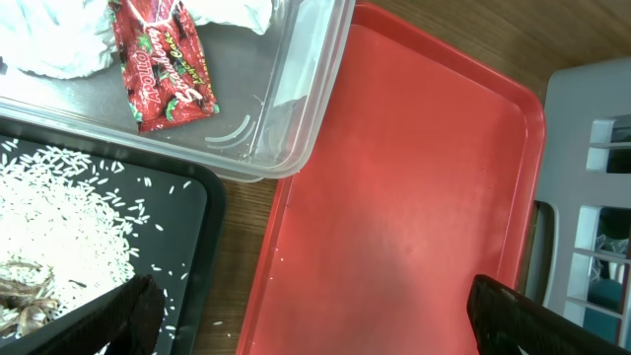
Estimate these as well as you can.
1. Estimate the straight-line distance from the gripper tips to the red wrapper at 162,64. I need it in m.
It measures 0.192 m.
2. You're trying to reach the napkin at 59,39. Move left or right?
The answer is left.
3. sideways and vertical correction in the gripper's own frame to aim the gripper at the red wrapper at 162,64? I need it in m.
Go 0.103 m left and 0.047 m up.
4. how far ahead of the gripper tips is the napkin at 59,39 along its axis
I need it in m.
Close to 0.135 m.
